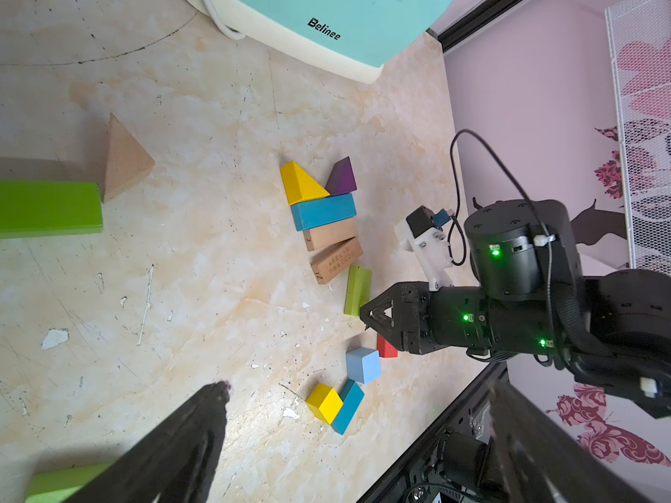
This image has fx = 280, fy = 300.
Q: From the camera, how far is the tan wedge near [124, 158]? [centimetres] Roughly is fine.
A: ~21 centimetres
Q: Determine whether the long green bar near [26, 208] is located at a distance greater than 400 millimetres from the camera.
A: no
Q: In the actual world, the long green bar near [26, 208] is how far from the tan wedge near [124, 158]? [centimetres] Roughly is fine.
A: ~6 centimetres
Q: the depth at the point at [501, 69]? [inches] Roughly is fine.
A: ~24 inches
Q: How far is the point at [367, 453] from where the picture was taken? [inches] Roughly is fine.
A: ~15 inches
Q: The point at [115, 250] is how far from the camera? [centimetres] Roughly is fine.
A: ~23 centimetres
